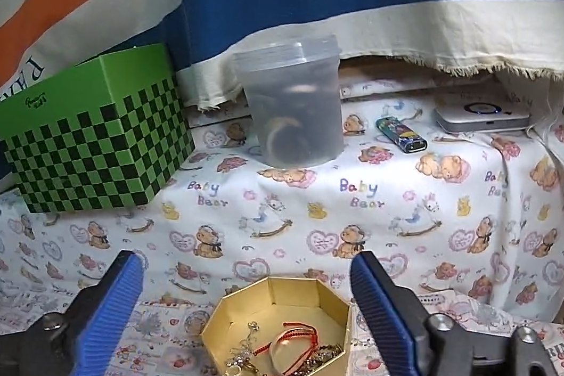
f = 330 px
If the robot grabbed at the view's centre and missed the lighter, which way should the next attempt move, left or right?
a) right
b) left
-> a)
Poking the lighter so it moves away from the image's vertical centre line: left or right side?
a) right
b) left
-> b)
